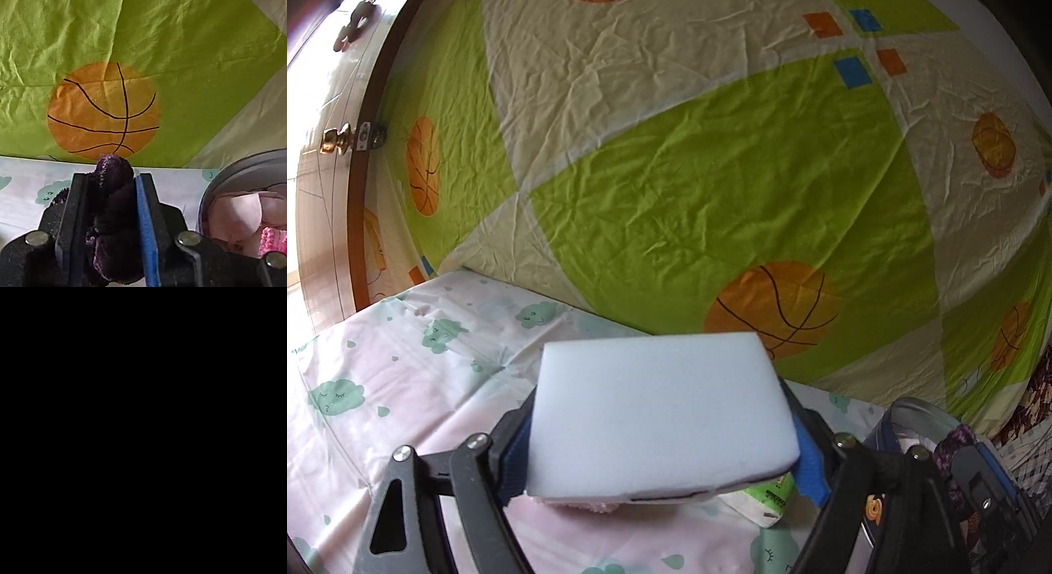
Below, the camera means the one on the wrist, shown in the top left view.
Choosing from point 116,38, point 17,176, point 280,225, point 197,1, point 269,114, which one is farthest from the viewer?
point 17,176

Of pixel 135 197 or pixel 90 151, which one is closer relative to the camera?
pixel 135 197

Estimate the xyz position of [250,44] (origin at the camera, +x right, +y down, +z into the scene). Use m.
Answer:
(0.126, -0.110, 0.305)

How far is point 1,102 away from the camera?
367 mm

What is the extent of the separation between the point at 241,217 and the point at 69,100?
24.5cm

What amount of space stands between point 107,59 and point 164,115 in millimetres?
99

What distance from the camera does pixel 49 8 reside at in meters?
0.302

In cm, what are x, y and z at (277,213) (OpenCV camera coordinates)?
(12.2, 6.6, 24.0)

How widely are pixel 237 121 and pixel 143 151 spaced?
0.133 metres

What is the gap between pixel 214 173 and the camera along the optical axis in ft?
1.253

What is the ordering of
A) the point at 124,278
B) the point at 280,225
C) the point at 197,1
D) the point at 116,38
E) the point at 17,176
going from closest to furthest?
the point at 124,278, the point at 280,225, the point at 197,1, the point at 116,38, the point at 17,176

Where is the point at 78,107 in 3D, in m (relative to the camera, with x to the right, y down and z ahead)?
(-0.081, -0.045, 0.356)

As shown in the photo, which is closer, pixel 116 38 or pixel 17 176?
pixel 116 38

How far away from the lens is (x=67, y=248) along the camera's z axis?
74mm

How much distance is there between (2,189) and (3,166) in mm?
69

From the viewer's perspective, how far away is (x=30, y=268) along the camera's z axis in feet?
0.215

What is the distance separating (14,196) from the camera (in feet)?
1.149

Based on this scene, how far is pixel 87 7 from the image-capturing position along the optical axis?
30.0 cm

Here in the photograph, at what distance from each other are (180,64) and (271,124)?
15.3 cm

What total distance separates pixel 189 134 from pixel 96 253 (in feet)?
0.955

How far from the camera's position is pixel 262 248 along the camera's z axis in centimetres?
17.8

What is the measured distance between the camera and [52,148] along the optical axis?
40.8cm

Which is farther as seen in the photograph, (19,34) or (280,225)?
(19,34)
